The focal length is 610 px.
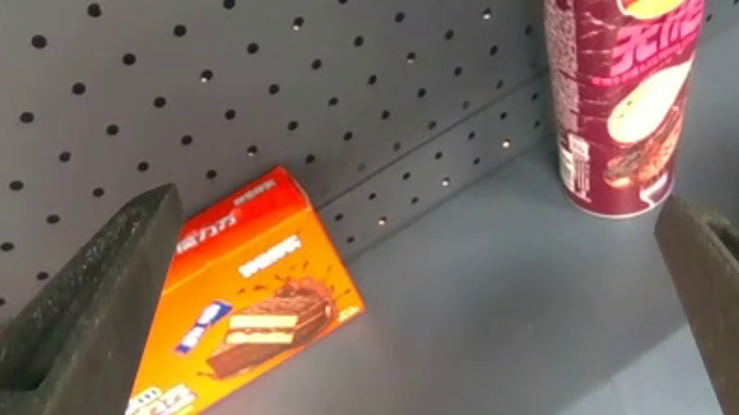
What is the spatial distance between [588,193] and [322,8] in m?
0.190

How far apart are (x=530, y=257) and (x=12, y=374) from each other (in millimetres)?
328

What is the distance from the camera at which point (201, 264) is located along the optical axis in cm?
30.3

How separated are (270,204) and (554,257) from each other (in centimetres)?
17.4

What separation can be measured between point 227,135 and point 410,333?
155mm

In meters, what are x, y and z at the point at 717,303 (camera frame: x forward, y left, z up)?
(0.104, -0.060, -0.017)

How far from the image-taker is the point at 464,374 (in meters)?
0.335

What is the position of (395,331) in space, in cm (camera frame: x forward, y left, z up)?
(36.5, -1.6, -7.4)

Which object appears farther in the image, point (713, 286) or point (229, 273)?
point (229, 273)

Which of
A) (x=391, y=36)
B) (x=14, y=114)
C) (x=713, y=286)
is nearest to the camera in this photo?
(x=713, y=286)

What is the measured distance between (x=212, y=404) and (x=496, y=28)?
0.277 meters

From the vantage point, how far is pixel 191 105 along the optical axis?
0.294 m

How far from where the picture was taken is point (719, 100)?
0.412 metres

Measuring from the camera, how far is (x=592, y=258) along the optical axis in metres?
0.362

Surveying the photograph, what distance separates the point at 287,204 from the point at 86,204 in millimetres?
97

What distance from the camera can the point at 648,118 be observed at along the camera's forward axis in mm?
318

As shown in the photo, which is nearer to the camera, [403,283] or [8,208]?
[8,208]

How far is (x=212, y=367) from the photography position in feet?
1.126

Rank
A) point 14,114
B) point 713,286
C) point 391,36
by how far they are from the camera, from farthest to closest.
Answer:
point 391,36, point 14,114, point 713,286

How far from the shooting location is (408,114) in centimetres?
36.1

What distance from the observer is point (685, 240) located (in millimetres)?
115

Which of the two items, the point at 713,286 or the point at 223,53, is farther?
the point at 223,53

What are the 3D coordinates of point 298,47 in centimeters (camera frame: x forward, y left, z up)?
(30.4, 3.4, 7.8)
